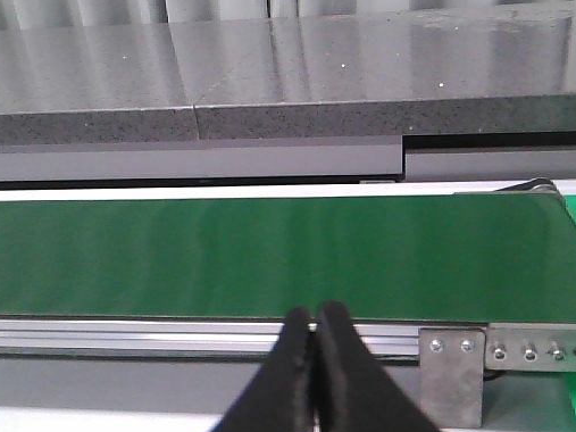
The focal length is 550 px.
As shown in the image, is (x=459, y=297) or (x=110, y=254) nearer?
(x=459, y=297)

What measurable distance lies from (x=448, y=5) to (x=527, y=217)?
0.885 metres

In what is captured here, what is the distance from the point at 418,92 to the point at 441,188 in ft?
0.336

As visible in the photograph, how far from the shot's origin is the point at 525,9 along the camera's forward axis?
0.976 meters

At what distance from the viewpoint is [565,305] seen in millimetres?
284

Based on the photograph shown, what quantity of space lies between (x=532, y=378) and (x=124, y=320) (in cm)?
24.1

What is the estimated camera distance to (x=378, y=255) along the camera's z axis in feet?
1.139

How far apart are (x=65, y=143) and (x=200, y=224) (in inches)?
11.98

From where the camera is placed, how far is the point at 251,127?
0.590 meters

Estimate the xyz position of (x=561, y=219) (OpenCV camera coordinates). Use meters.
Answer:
(0.180, 0.003, 0.359)

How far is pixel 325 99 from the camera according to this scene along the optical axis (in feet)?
1.886

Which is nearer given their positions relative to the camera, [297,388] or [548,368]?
[297,388]

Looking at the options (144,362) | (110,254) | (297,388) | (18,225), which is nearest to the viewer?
(297,388)

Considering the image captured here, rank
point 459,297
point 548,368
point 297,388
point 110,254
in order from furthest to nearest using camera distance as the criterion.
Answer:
point 110,254 → point 459,297 → point 548,368 → point 297,388

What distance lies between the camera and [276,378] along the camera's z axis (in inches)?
3.38

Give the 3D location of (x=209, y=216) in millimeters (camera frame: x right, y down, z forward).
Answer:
(-58, 0, 417)

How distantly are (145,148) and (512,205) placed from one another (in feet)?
1.338

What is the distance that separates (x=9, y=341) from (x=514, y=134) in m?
0.478

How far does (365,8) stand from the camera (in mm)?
1136

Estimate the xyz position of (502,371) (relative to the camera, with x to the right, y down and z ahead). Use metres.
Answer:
(0.112, 0.081, 0.290)

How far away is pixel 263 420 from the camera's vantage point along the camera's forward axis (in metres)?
0.075

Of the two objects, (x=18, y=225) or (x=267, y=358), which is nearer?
(x=267, y=358)

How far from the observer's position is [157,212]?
431 millimetres
